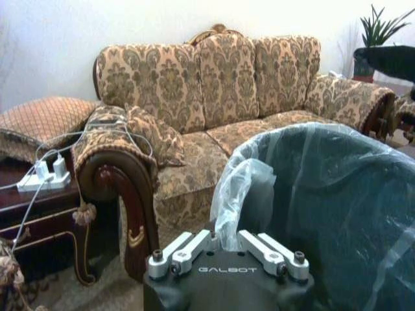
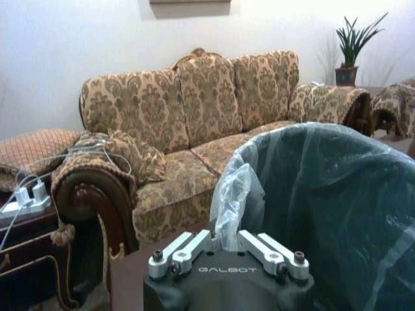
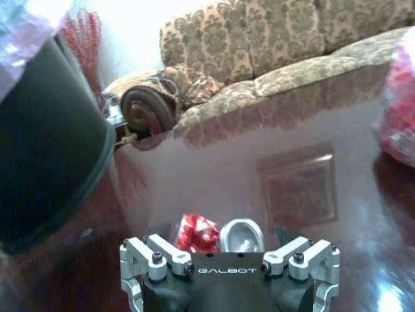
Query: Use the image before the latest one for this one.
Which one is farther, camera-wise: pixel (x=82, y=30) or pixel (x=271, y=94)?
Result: pixel (x=271, y=94)
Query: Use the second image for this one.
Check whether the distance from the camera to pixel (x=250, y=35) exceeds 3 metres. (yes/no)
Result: no
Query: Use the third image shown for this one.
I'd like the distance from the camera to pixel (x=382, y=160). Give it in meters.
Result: 0.36 metres
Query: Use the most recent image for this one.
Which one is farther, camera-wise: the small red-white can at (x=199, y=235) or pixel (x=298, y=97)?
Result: pixel (x=298, y=97)
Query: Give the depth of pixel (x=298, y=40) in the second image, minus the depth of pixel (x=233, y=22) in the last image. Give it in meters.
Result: 0.89 metres
